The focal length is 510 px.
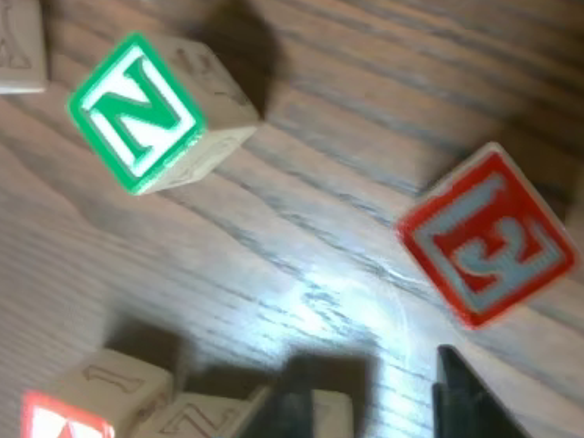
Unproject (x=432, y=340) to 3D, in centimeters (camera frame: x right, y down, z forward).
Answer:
(4.1, 3.5, 14.2)

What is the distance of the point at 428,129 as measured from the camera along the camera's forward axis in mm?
131

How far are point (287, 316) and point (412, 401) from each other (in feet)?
0.148

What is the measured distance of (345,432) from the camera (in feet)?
0.503

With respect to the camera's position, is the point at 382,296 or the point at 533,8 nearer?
the point at 533,8

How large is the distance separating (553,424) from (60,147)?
0.173 meters

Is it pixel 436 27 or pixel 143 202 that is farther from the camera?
pixel 143 202

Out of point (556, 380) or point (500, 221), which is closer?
point (500, 221)

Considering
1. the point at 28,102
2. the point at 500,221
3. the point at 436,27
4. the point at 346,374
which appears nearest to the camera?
the point at 500,221

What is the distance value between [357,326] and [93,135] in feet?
0.288

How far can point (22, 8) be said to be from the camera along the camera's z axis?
6.24 inches

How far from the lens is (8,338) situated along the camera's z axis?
0.658ft

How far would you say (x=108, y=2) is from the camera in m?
0.158

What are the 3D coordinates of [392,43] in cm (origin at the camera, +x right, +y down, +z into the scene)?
(2.7, -4.6, 13.0)

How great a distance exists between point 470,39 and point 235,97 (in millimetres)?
64

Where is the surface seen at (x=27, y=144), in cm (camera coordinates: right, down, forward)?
(-8.6, -2.5, 17.9)

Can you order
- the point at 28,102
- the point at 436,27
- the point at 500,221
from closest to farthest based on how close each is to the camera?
the point at 500,221 < the point at 436,27 < the point at 28,102

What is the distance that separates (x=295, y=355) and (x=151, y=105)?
8.5 cm

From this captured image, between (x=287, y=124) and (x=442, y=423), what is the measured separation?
0.301ft

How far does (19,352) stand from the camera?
200 mm

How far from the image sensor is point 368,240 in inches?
5.65

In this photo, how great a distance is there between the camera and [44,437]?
0.526ft

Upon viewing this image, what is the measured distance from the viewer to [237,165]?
0.503 ft
